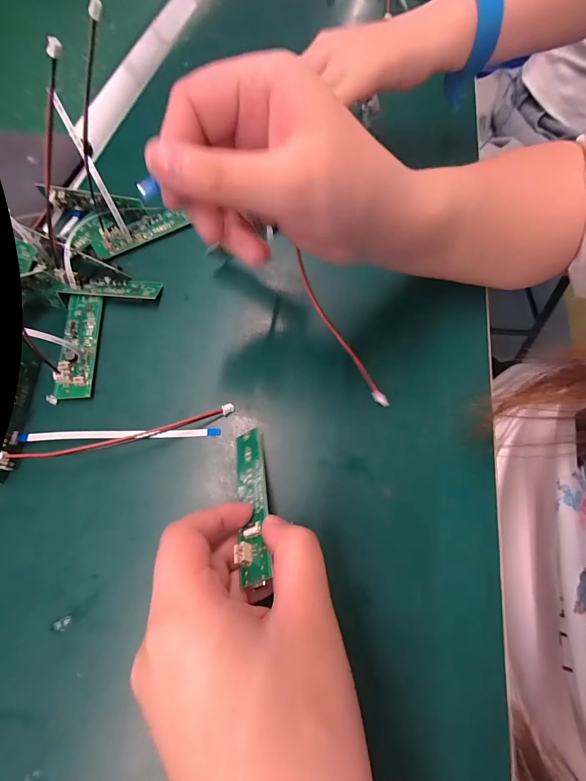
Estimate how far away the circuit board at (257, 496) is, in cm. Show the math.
Edges: (246, 431), (255, 589)
Physical size ~ 8.2 cm
Apparent size = sqrt((255 - 246)**2 + (589 - 431)**2) = 158 px
Focal length ~ 340 px
Distance = focal length * physical size / apparent size = 340 * 8.2 / 158 = 17.6 cm
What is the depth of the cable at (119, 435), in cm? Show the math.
Edges: (18, 437), (220, 432)
Physical size ~ 12.2 cm
Apparent size = sqrt((220 - 18)**2 + (437 - 432)**2) = 202 px
Distance = focal length * physical size / apparent size = 340 * 12.2 / 202 = 20.5 cm
